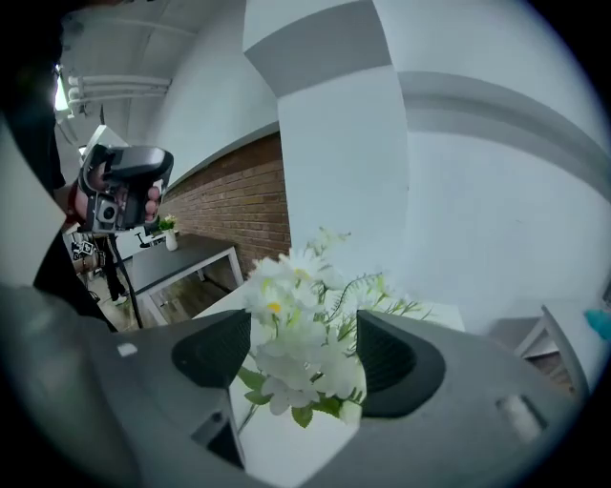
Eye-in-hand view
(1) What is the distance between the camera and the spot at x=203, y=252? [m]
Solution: 1.059m
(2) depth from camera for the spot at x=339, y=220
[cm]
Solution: 47.1cm
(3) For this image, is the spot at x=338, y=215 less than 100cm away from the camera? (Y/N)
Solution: Y
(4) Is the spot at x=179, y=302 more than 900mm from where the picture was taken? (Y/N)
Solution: Y
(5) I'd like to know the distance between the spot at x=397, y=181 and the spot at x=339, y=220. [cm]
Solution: 21.4cm
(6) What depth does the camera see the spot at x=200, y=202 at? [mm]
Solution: 1319mm
